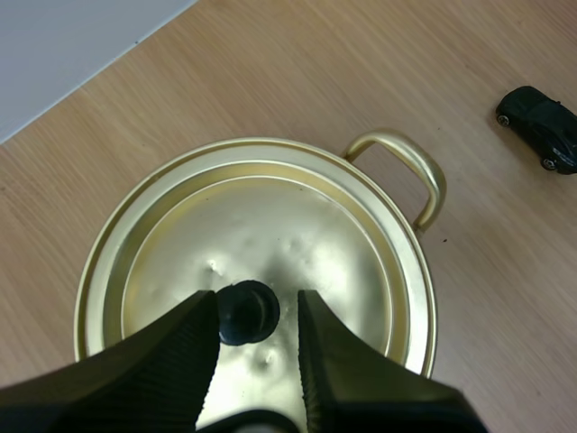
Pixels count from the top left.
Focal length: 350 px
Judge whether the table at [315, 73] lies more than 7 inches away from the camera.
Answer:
Yes
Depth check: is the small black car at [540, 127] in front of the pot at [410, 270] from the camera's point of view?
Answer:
No
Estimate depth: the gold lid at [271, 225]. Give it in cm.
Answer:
Approximately 17.7 centimetres.
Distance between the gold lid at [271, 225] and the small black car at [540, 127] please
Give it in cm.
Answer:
I'd say 18.9 centimetres.
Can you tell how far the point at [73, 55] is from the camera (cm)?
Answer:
It's 28.4 centimetres away.
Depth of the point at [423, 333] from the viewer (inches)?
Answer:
The depth is 6.2 inches.
